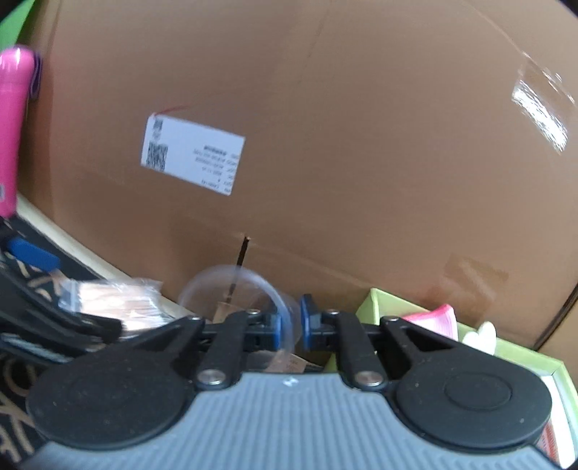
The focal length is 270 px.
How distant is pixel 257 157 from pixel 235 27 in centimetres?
9.2

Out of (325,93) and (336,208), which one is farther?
(336,208)

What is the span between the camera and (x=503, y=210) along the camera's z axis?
147mm

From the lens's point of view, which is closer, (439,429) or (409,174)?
(439,429)

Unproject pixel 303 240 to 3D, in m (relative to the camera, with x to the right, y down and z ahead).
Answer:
(0.009, 0.003, 0.180)

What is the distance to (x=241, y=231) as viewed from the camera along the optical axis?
0.609 feet

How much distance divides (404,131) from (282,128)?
0.244ft

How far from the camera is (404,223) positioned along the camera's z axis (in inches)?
6.49

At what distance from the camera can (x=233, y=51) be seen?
0.139 m

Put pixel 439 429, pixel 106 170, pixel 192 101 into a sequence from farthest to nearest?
1. pixel 106 170
2. pixel 192 101
3. pixel 439 429

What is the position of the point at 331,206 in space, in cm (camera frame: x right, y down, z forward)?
(2.6, -1.9, 16.9)

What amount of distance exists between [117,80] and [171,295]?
0.630ft

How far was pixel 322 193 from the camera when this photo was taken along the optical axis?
6.56 inches

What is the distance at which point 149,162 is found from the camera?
17.7cm

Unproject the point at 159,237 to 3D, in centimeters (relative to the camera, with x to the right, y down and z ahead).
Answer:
(-10.6, 0.1, 20.0)

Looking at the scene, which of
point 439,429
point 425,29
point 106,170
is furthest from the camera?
point 106,170

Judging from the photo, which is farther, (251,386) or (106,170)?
(106,170)

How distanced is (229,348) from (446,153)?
0.523 feet

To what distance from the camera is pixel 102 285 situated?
190 mm

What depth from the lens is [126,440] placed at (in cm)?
3.1

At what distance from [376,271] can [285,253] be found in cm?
6.5

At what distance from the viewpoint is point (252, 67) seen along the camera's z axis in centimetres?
14.2
